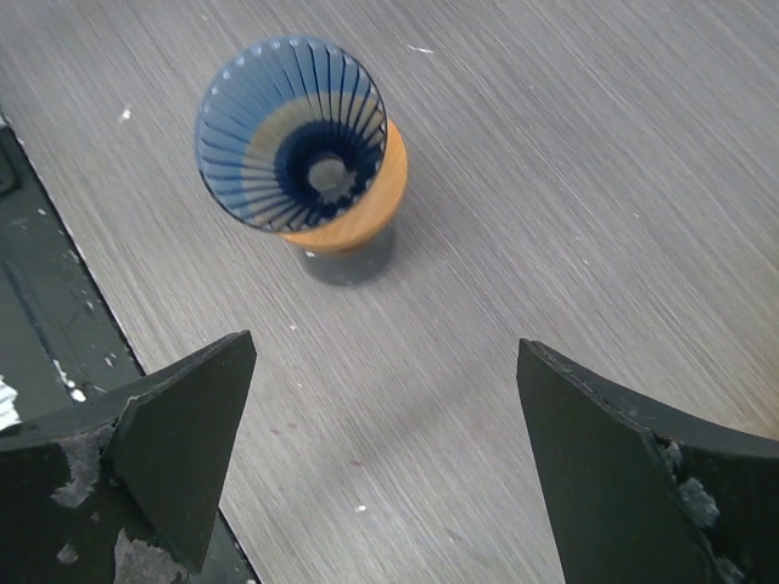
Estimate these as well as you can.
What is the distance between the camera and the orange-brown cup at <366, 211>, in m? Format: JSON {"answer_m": 0.278}
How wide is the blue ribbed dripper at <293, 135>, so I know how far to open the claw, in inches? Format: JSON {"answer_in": 4.6}
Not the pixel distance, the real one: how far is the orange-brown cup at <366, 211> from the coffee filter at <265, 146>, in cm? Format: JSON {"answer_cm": 6.7}
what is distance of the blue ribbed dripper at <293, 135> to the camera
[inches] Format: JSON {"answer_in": 10.9}
